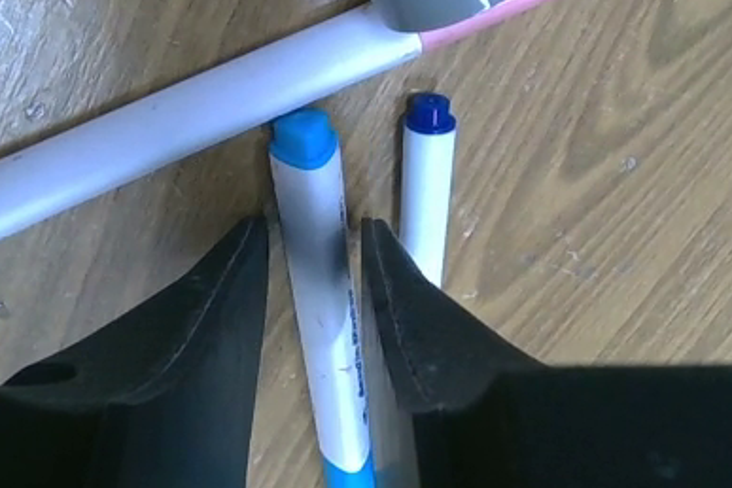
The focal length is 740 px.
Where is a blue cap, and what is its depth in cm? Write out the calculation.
Pixel: (303, 135)
Edges: (273, 139), (337, 139)
Span in the image = 337 - 273 = 64 px
Actual span: about 1.2 cm
Distance from the camera = focal length * actual span / span in the image = 740 * 1.2 / 64 = 13.9 cm
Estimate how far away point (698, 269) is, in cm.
18.7
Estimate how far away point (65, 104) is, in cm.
13.1
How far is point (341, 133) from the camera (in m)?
0.15
